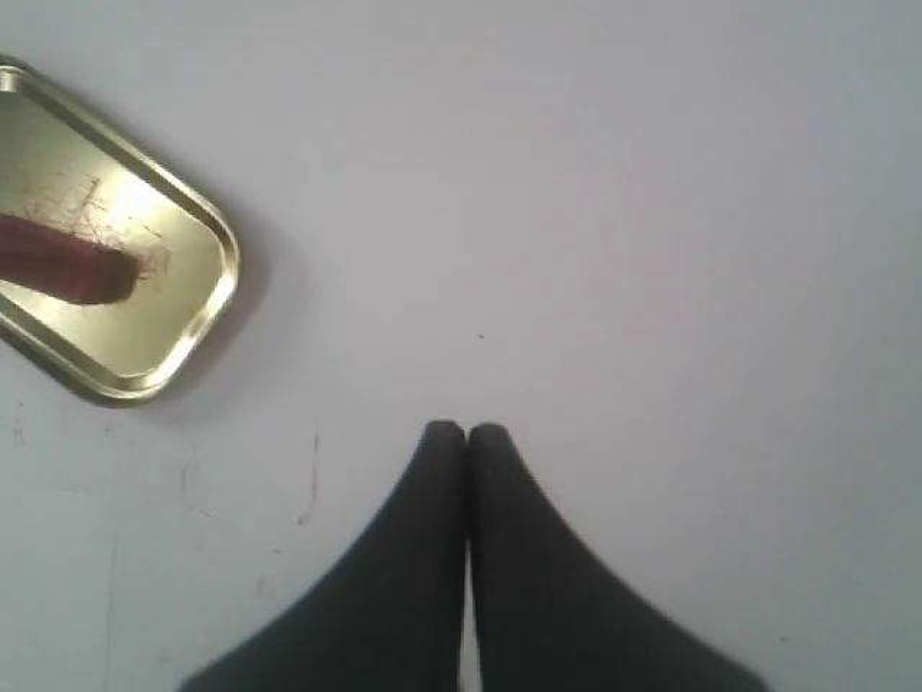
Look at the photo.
Along the gripper's forward direction, how far do the fingertips have left to the red stamp? Roughly is fine. Tell me briefly.
151 mm ahead.
Checking alignment with the red stamp: does the arm go left or right? Tell me briefly.
left
